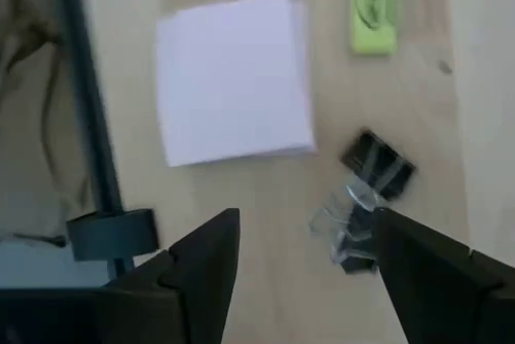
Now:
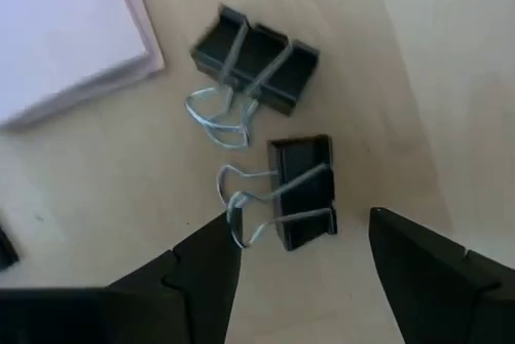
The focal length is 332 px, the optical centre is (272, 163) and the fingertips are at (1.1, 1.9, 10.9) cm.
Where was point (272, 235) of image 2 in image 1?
[339, 263]
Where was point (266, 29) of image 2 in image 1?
[389, 148]
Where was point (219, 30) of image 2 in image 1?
[362, 142]
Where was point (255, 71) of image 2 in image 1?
[380, 172]
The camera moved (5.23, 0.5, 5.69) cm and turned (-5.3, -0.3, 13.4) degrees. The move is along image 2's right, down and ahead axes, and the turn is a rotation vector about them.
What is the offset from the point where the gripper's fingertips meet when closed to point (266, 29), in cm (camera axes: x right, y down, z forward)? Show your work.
Same point in image 1: (389, 148)
Lens distortion: small
Corrected for the turn = (389, 148) rotated by (5.3, 0.3, -13.4) degrees = (382, 90)
Disparity in x = 382 - 266 = 116 px
Pixels from centre = 382 - 272 = 110 px
Depth = (focal length * move right - pixels from centre * move ahead) / disparity = (332 * 5.23 - 110 * 5.69) / 116 = (1736.36 - 625.9) / 116 = 1110.46 / 116 = 9.6 cm
Right of the camera = (x - centre x) * depth / focal length = (266 - 272) * 9.6 / 332 = -0.2 cm
Down from the camera = (y - centre y) * depth / focal length = (29 - 163) * 9.6 / 332 = -3.9 cm
Offset = (right, down, depth) - fingertips = (-0.2, -3.9, 9.6) - (1.1, 1.9, 10.9) = (-1.3, -5.8, -1.3) cm
If I closed now, would that point be between the fingertips? no
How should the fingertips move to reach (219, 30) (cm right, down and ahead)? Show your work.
Same point in image 1: (362, 142)
Lens distortion: small
Corrected for the turn = (362, 142) rotated by (5.3, 0.3, -13.4) degrees = (354, 90)
Disparity in x = 354 - 219 = 135 px
Pixels from centre = 354 - 272 = 82 px
Depth = (focal length * move right - pixels from centre * move ahead) / disparity = (332 * 5.23 - 82 * 5.69) / 135 = (1736.36 - 466.58) / 135 = 1269.78 / 135 = 9.4 cm
Right of the camera = (x - centre x) * depth / focal length = (219 - 272) * 9.4 / 332 = -1.5 cm
Down from the camera = (y - centre y) * depth / focal length = (30 - 163) * 9.4 / 332 = -3.8 cm
Offset = (right, down, depth) - fingertips = (-1.5, -3.8, 9.4) - (1.1, 1.9, 10.9) = (-2.6, -5.7, -1.5) cm
If I closed now, would that point be between the fingertips? no
